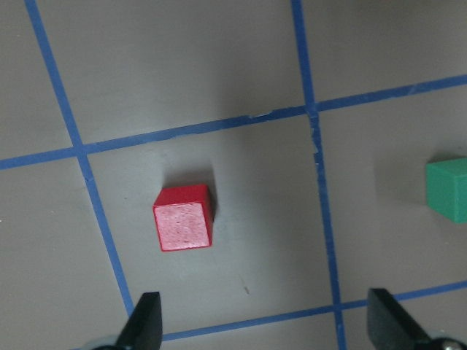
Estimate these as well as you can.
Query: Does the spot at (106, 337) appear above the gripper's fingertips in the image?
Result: No.
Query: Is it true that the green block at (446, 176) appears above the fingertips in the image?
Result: Yes.
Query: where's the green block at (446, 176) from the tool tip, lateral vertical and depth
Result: 19.3 centimetres to the right, 3.7 centimetres up and 17.7 centimetres forward to reach the green block at (446, 176).
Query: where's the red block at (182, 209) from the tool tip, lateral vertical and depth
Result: 6.2 centimetres to the left, 1.0 centimetres up and 15.3 centimetres forward to reach the red block at (182, 209).
